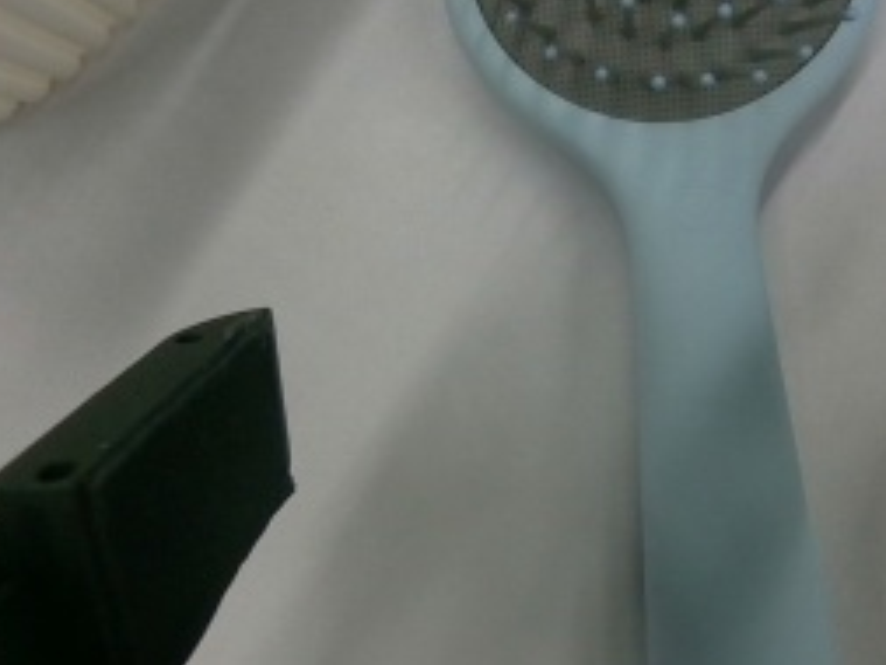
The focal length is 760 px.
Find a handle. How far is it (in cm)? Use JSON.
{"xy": [740, 652], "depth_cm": 11.6}
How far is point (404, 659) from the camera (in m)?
0.140
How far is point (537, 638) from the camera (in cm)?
13.9
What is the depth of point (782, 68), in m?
0.119
